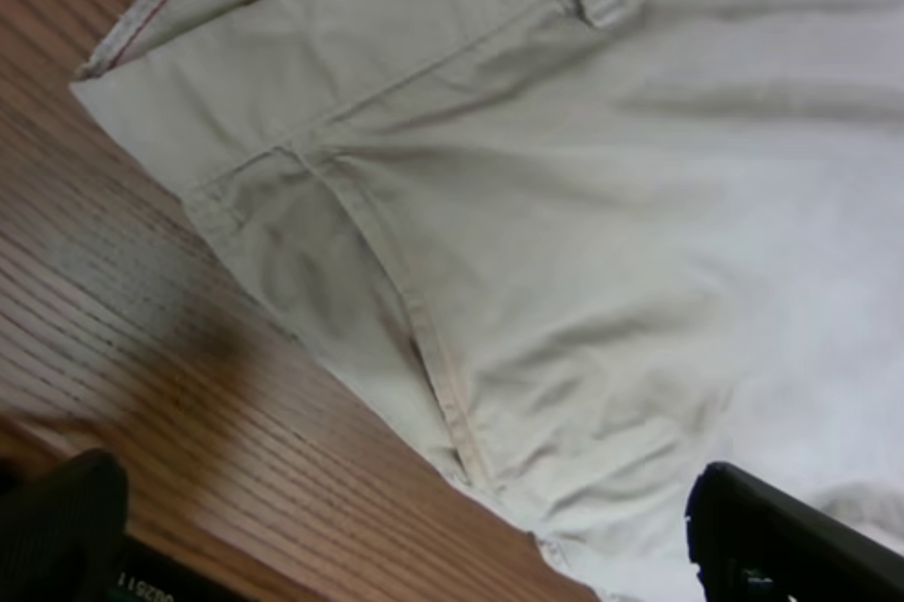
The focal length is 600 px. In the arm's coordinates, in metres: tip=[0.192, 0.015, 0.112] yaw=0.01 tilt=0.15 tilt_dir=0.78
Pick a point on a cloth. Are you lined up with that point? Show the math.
Cloth: at (583, 173)
Spot straight below the gripper: (373, 247)
Error right in the picture ≈ 0.073 m
Error up in the picture ≈ 0.025 m
Picture right, in the arm's axes = (cos(yaw), sin(yaw)) = (cos(0.01), sin(0.01)) = (1.000, 0.010)
Picture up, in the arm's axes = (-sin(yaw), cos(yaw)) = (-0.010, 1.000)
Move = error right × picture right + error up × picture up = 0.073 × (1.000, 0.010) + 0.025 × (-0.010, 1.000) = (0.073, 0.026) m
New position = tip + move = (0.192, 0.015) + (0.073, 0.026) = (0.265, 0.041) m
Length of the move = √(0.073² + 0.026²) = 0.077 m
Lined up (within 0.02 m)? 0.077 ≥ 0.02, so no
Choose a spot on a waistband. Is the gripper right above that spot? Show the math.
Waistband: at (289, 59)
Spot straight below the gripper: (373, 247)
Error right in the picture ≈ -0.025 m
Error up in the picture ≈ 0.062 m
Picture right, in the arm's axes = (cos(yaw), sin(yaw)) = (cos(0.01), sin(0.01)) = (1.000, 0.010)
Picture up, in the arm's axes = (-sin(yaw), cos(yaw)) = (-0.010, 1.000)
Move = error right × picture right + error up × picture up = -0.025 × (1.000, 0.010) + 0.062 × (-0.010, 1.000) = (-0.026, 0.062) m
New position = tip + move = (0.192, 0.015) + (-0.026, 0.062) = (0.166, 0.077) m
Length of the move = √((-0.026)² + 0.062²) = 0.067 m
Lined up (within 0.02 m)? 0.067 ≥ 0.02, so no
